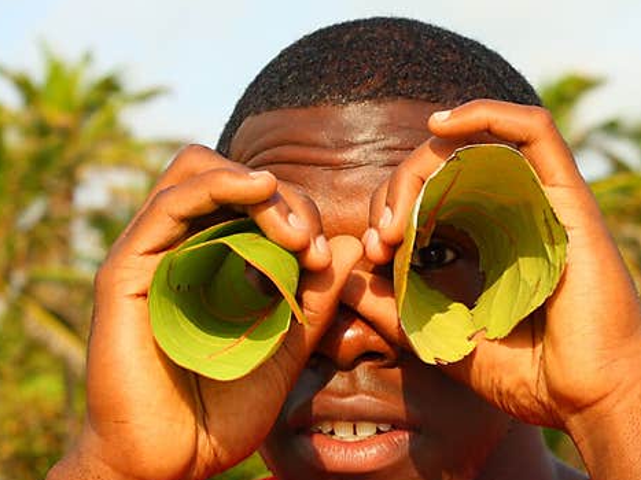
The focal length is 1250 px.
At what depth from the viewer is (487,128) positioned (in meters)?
1.90

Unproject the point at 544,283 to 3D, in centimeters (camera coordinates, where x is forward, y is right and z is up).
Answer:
(189, 34, -7)

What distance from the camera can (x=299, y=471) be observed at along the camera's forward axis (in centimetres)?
214

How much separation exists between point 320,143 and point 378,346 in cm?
38

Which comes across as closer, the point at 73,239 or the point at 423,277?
the point at 423,277

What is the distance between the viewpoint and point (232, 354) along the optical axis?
192cm

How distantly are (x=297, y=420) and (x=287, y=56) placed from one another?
0.76 meters

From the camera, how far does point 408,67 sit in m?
2.32

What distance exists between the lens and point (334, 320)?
212 cm

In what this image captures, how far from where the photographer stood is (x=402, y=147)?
219 cm

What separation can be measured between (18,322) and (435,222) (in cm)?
3235

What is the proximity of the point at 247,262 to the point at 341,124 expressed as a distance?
12.1 inches

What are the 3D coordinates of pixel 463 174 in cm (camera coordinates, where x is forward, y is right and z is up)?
(187, 21, 10)

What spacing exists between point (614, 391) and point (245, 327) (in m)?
0.61

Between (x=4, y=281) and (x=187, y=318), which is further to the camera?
(x=4, y=281)

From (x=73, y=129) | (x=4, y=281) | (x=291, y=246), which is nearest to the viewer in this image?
(x=291, y=246)

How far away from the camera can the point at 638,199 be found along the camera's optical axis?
25.7m

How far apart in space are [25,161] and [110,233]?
2.39m

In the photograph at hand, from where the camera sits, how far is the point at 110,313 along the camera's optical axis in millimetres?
2005

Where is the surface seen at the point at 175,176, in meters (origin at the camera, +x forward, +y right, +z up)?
(2.00, -0.23, 0.10)

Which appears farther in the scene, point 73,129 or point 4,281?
point 73,129

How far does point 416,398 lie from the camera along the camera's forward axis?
2118 millimetres

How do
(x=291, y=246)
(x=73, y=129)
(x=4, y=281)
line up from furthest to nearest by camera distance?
1. (x=73, y=129)
2. (x=4, y=281)
3. (x=291, y=246)
